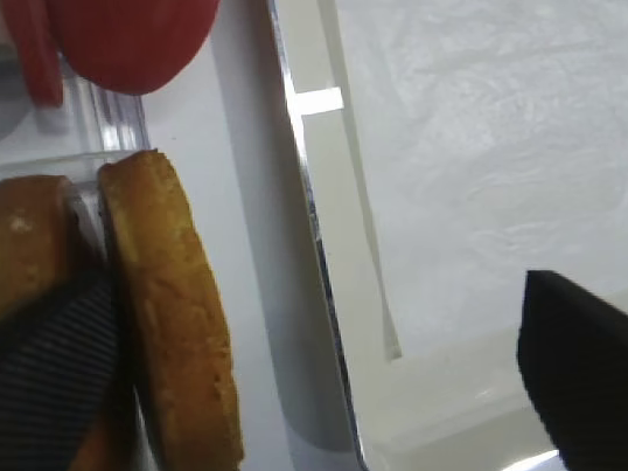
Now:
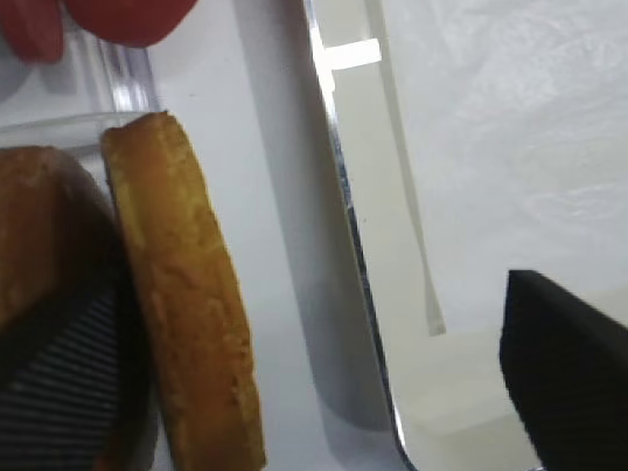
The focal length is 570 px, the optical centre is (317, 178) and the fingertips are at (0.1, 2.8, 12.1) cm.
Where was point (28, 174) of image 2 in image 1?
[54, 195]
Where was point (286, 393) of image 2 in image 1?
[255, 416]
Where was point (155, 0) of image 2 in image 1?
[157, 53]
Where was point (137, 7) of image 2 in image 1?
[139, 58]
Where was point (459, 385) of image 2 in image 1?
[415, 405]
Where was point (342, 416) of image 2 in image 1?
[306, 438]
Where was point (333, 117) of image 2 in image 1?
[303, 158]
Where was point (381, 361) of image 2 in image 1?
[345, 381]
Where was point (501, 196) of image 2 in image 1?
[449, 232]
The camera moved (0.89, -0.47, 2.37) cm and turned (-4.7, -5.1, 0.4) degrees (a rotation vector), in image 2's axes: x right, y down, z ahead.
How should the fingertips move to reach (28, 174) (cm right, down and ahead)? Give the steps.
Same point in image 1: (54, 195)
Lens distortion: small
Without the rotation = (54, 195) rotated by (4.7, 5.1, -0.4) degrees = (113, 150)
Shift in x = 113 - 28 = 85 px
Pixels from centre = 113 - 317 = -204 px
Depth = (focal length * move right - pixels from centre * move ahead) / shift = (570 * 0.89 - (-204) * 2.37) / 85 = (507.3 - (-483.48)) / 85 = 990.78 / 85 = 11.7 cm
Right of the camera = (x - centre x) * depth / focal length = (28 - 317) * 11.7 / 570 = -5.9 cm
Down from the camera = (y - centre y) * depth / focal length = (174 - 178) * 11.7 / 570 = -0.1 cm
From the fingertips = (right, down, depth) - fingertips = (-5.9, -0.1, 11.7) - (0.1, 2.8, 12.1) = (-6.0, -2.9, -0.4) cm
Between the fingers? no
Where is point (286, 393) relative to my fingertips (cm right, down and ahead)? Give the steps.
Same point in image 1: (255, 416)
Lens distortion: small
Without the rotation = (255, 416) rotated by (4.7, 5.1, -0.4) degrees = (309, 362)
Shift in y = 362 - 393 = -31 px
Pixels from centre = 362 - 178 = 184 px
Depth = (focal length * move down - pixels from centre * move ahead) / shift = (570 * (-0.47) - 184 * 2.37) / (-31) = (-267.9 - 436.08) / (-31) = -703.98 / (-31) = 22.7 cm
Right of the camera = (x - centre x) * depth / focal length = (286 - 317) * 22.7 / 570 = -1.2 cm
Down from the camera = (y - centre y) * depth / focal length = (393 - 178) * 22.7 / 570 = 8.6 cm
From the fingertips = (right, down, depth) - fingertips = (-1.2, 8.6, 22.7) - (0.1, 2.8, 12.1) = (-1.3, 5.8, 10.6) cm
Between the fingers? no
